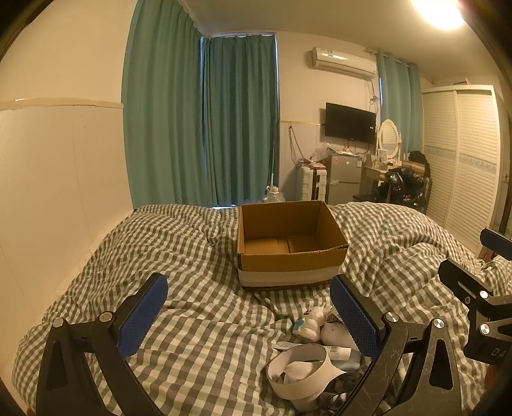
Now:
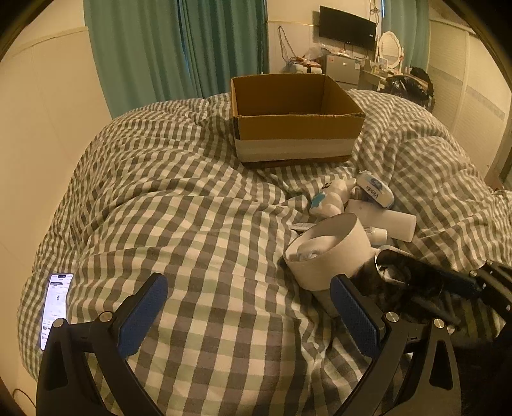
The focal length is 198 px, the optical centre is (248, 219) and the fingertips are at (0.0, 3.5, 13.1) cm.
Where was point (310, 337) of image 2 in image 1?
out of view
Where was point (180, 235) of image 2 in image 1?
[191, 347]
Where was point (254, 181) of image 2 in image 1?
[251, 303]
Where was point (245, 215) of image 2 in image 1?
[238, 337]
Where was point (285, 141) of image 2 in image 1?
[278, 273]
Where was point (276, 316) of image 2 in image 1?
[250, 403]
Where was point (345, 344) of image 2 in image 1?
out of view
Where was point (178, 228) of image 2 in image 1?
[190, 341]
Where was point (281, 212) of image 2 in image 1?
[267, 334]
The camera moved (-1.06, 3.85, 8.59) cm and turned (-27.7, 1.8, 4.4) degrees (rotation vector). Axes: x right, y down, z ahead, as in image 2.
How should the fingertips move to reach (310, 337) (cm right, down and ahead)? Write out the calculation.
In image 1: out of view, so can't triangulate
Estimated depth ≈ 12.7 cm
Right of the camera ≈ 4.8 cm
Down from the camera ≈ 9.1 cm
Offset = (right, down, depth) − fingertips = (4.8, 9.1, 12.7) − (0.0, 3.5, 13.1) = (4.8, 5.6, -0.4) cm
Between the fingers? no
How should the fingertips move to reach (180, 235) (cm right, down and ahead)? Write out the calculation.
In image 1: (191, 347)
Lens distortion: too large to triangulate
Estimated depth ≈ 15.7 cm
Right of the camera ≈ -5.7 cm
Down from the camera ≈ 1.3 cm
Offset = (right, down, depth) − fingertips = (-5.7, 1.3, 15.7) − (0.0, 3.5, 13.1) = (-5.7, -2.2, 2.6) cm
Between the fingers? no
